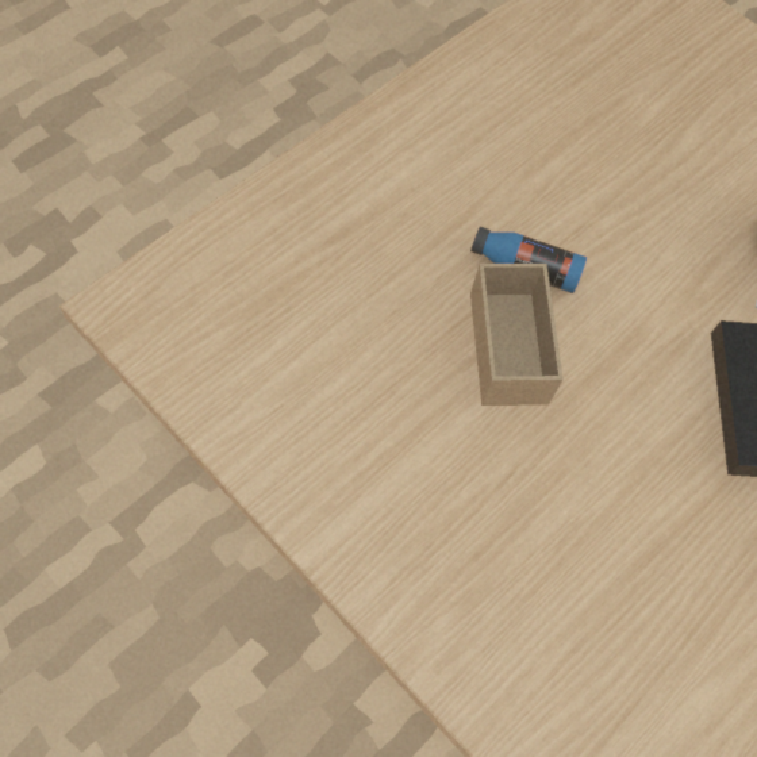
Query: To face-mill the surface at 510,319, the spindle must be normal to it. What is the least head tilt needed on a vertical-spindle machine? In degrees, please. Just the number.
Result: 0
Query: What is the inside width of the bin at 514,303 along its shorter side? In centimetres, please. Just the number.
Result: 6
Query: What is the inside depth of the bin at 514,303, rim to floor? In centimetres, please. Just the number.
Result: 6
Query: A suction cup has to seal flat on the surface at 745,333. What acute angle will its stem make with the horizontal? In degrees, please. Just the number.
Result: 90
